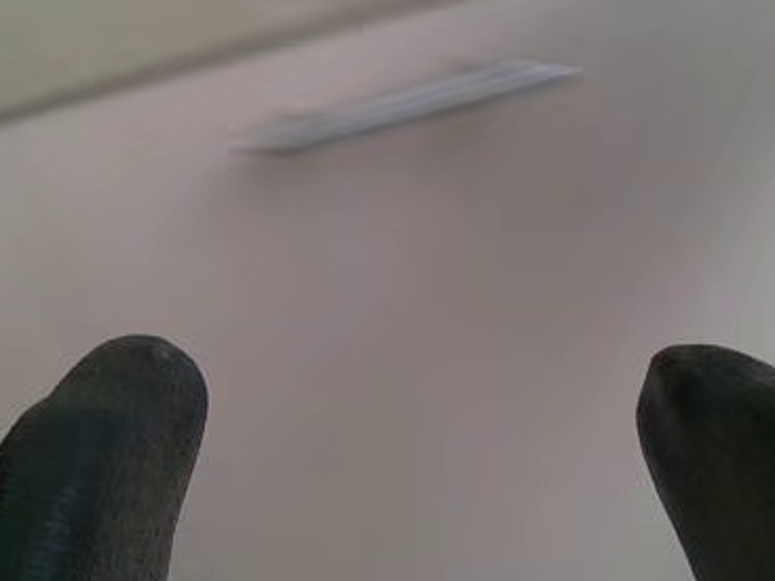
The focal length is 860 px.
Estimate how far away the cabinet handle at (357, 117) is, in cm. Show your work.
True size ≈ 16.2 cm
Opposite edges: (240, 149), (556, 64)
Size in pixels = √((556 − 240)² + (149 − 64)²) = 327 px
Distance from the camera = focal length × true size / size in pixels = 860 × 16.2 / 327 = 42.6 cm
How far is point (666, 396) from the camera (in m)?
0.096
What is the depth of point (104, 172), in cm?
40.2
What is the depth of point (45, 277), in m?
0.419
